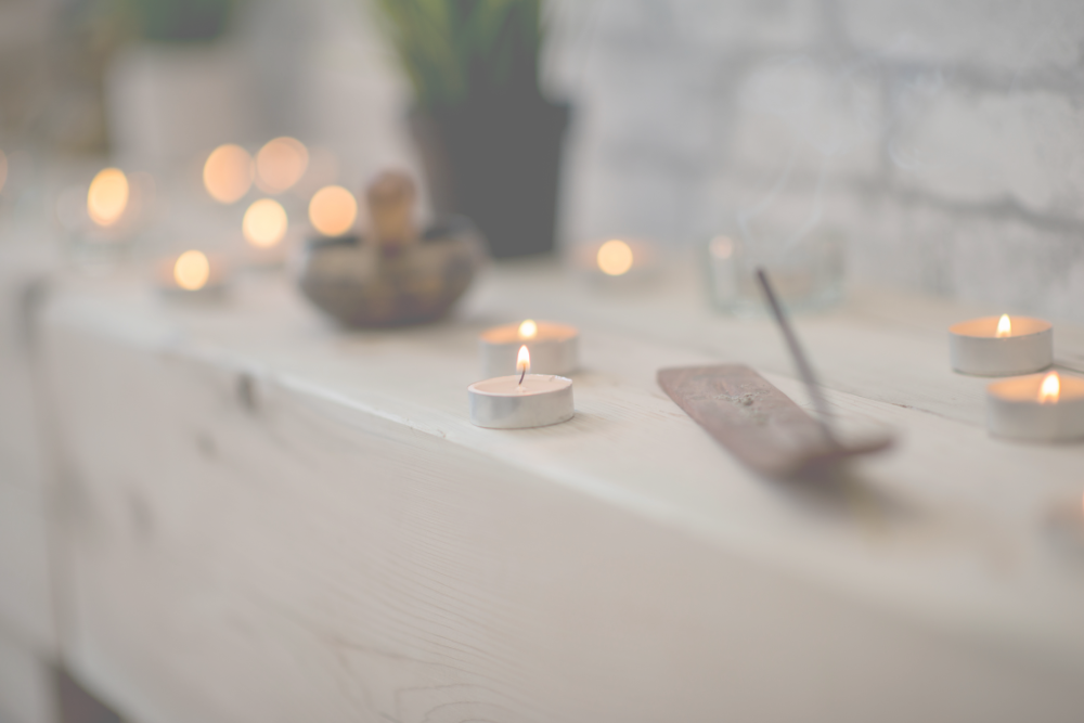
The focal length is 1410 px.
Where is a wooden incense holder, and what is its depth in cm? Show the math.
Location: (758, 418)
Endpoints: (658, 375), (881, 449)
Apparent size = sqrt((881 - 658)^2 + (449 - 375)^2) = 235 px
Physical size ≈ 8.6 cm
Depth = focal length * physical size / apparent size = 1410 * 8.6 / 235 = 51.6 cm
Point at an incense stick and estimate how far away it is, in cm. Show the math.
Location: (798, 358)
Endpoints: (759, 269), (837, 442)
Apparent size = sqrt((837 - 759)^2 + (442 - 269)^2) = 190 px
Physical size ≈ 6.7 cm
Depth = focal length * physical size / apparent size = 1410 * 6.7 / 190 = 49.7 cm
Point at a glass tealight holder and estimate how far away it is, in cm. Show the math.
Location: (784, 267)
Endpoints: (708, 275), (842, 269)
Apparent size = sqrt((842 - 708)^2 + (275 - 269)^2) = 134 px
Physical size ≈ 6.9 cm
Depth = focal length * physical size / apparent size = 1410 * 6.9 / 134 = 72.6 cm
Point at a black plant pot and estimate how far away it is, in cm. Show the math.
Location: (498, 167)
Endpoints: (459, 106), (547, 249)
Apparent size = sqrt((547 - 459)^2 + (249 - 106)^2) = 168 px
Physical size ≈ 10.6 cm
Depth = focal length * physical size / apparent size = 1410 * 10.6 / 168 = 89.0 cm
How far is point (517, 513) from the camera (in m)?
0.508
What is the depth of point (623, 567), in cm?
47.6
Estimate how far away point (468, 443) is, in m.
0.525
